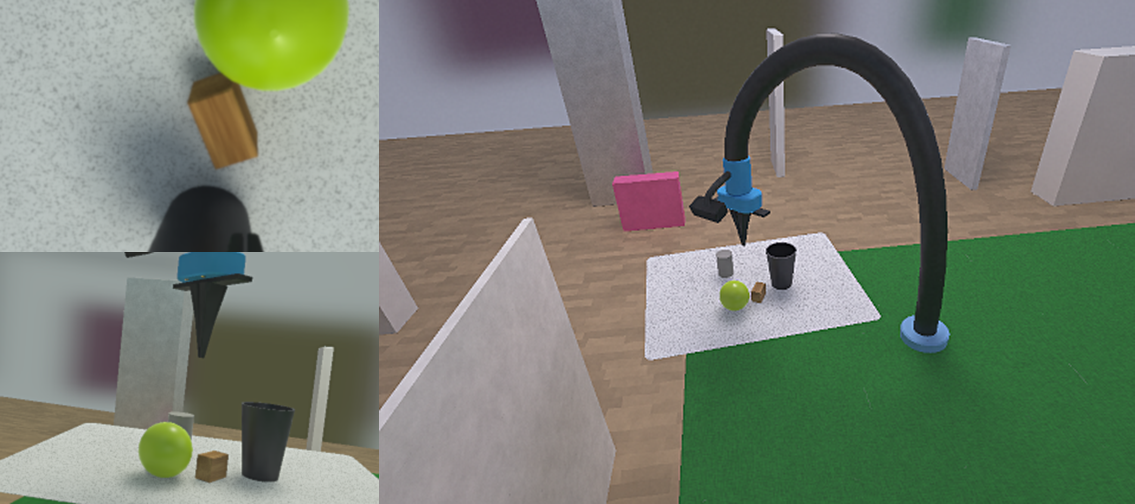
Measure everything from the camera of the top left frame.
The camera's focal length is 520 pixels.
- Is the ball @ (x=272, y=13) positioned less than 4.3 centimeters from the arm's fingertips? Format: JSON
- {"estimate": false}
